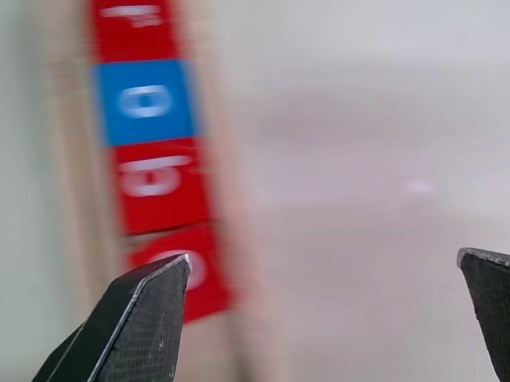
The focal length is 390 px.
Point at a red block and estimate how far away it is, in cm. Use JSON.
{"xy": [160, 187], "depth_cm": 13.7}
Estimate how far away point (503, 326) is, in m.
0.08
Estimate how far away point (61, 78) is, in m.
0.14
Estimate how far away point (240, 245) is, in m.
0.14
